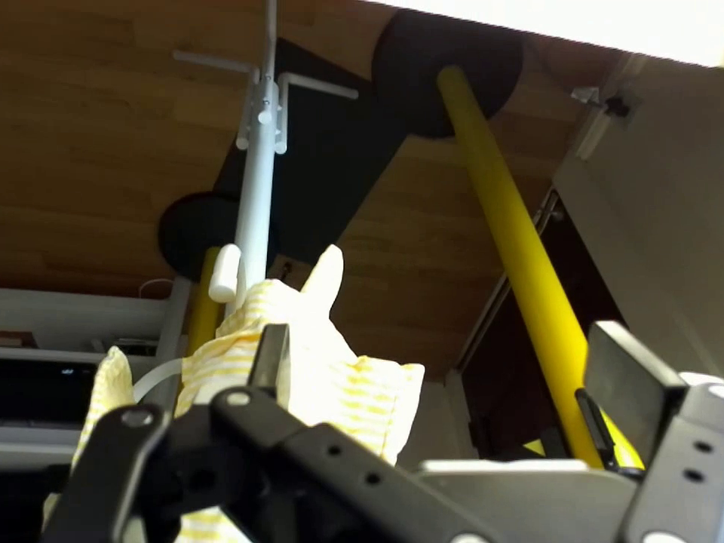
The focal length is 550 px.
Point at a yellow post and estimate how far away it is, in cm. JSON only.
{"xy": [553, 326], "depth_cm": 72.9}
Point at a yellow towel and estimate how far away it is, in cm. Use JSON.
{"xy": [352, 391], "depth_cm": 33.8}
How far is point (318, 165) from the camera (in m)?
1.470
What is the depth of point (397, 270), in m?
1.811
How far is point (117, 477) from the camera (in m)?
0.091
